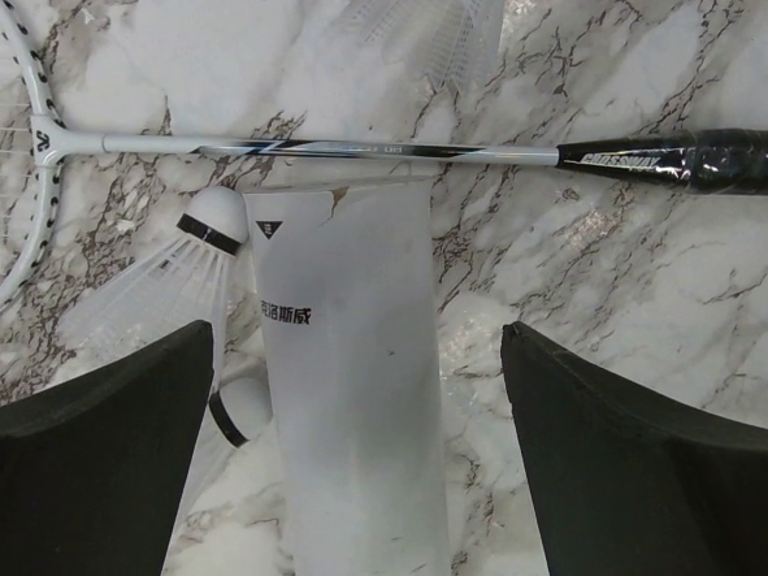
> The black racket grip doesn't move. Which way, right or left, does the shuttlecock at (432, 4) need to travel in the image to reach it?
right
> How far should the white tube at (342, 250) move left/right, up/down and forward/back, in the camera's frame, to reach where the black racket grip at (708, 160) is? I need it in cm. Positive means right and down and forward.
[13.6, -3.5, 3.4]
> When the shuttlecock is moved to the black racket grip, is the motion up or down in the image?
down
